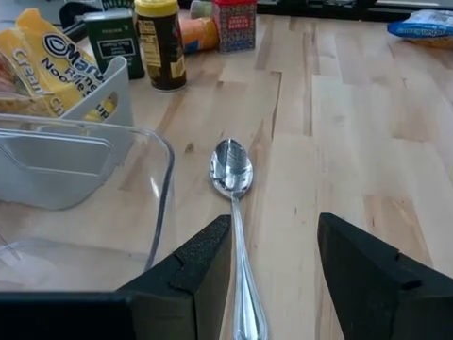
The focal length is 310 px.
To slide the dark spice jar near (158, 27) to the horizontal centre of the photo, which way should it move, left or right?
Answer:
right
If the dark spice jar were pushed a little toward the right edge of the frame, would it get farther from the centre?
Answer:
no
